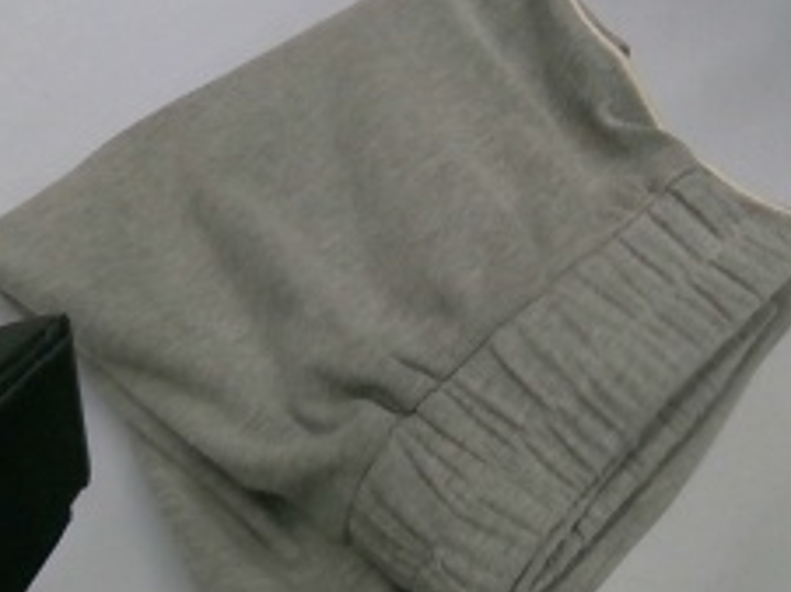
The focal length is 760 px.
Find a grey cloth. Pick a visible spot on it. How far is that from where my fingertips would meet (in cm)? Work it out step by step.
Where the fingertips would meet: at (432, 345), depth ≈ 11.4 cm
Grey cloth: at (425, 296), depth ≈ 20.4 cm
Forward = object depth - fingertip depth = 20.4 - 11.4 = 9.0 cm
Right of the fingertips ≈ 0.6 cm
Down from the fingertips ≈ -0.7 cm
Total distance = √(forward² + right² + down²) = √(9.0² + 0.6² + (-0.7)²) = 9.0 cm
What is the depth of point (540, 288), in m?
0.206
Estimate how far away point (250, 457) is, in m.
0.186
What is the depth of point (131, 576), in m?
0.193
